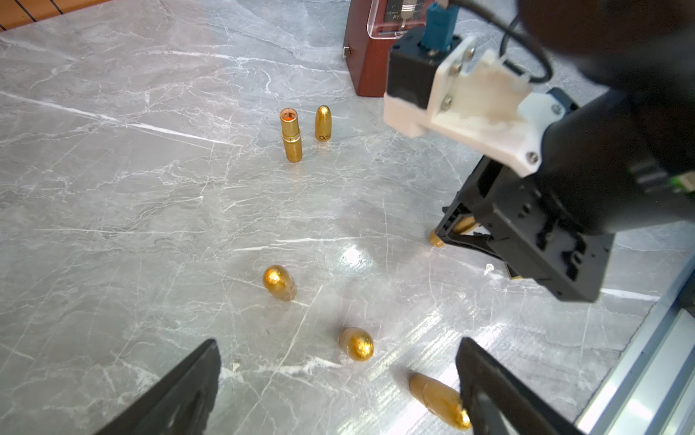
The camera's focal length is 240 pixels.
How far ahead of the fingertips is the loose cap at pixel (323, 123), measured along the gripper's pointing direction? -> Roughly 22 cm.
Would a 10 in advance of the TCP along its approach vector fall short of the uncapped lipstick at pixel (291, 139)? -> no
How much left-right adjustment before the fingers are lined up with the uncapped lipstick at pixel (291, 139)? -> 5 cm left to line up with the uncapped lipstick at pixel (291, 139).
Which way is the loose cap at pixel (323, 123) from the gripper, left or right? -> Left, judging by the image.
